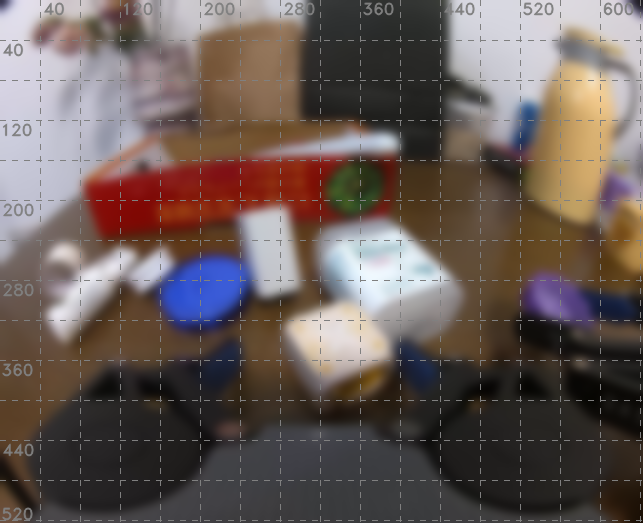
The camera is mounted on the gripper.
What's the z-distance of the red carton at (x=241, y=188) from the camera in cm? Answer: 26.5 cm
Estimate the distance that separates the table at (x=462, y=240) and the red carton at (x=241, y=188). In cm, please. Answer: 22.4 cm
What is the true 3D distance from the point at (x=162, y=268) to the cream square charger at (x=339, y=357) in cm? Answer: 14.6 cm
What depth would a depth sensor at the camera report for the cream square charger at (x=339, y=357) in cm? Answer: 12.9 cm
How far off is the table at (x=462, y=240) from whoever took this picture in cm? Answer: 28.1 cm
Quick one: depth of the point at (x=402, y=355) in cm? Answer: 13.1 cm
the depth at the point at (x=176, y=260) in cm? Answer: 24.6 cm
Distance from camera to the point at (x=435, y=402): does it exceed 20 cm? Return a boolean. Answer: false
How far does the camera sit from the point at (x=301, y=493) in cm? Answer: 4.1 cm
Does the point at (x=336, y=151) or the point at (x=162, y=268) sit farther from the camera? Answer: the point at (x=336, y=151)
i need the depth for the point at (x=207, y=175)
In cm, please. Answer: 25.2 cm
